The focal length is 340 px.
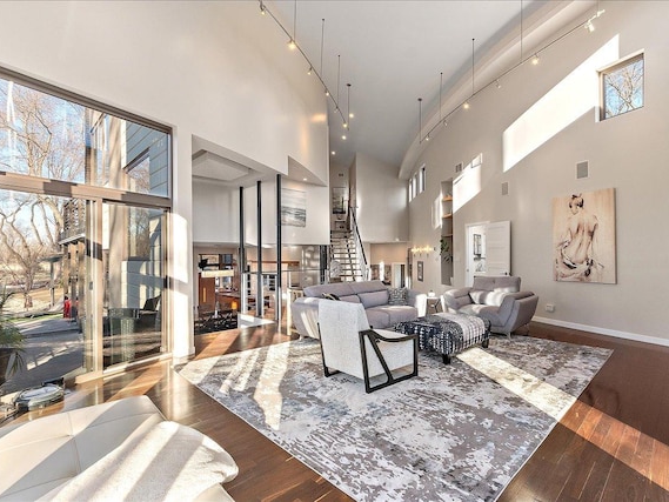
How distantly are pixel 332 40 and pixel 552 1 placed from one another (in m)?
3.94

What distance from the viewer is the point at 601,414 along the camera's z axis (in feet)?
9.34

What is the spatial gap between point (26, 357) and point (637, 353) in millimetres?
7398

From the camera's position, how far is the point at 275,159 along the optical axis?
7013 mm

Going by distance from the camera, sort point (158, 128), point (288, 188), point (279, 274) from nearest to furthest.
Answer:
1. point (158, 128)
2. point (279, 274)
3. point (288, 188)

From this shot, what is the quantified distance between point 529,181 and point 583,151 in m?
1.15

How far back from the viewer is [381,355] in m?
3.50

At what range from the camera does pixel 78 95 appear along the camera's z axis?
381 cm

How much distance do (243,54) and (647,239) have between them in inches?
286

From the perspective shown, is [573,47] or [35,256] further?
[573,47]

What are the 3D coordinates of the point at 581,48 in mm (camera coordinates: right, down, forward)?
(4521, -3696, 6083)

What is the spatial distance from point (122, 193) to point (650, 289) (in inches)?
304

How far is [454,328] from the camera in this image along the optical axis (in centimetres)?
433

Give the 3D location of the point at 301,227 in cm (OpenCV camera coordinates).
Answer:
(-90, -65, 964)

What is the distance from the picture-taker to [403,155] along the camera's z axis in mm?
13245

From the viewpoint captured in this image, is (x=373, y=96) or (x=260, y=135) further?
(x=373, y=96)

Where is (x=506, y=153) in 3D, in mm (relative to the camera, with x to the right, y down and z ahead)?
(3922, -2222, 7658)

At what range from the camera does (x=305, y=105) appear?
851 cm

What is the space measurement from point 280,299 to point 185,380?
374 cm

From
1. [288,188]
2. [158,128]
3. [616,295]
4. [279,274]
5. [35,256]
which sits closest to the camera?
[35,256]

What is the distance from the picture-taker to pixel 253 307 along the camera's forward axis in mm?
9031

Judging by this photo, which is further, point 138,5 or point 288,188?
point 288,188

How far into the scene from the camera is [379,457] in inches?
90.7
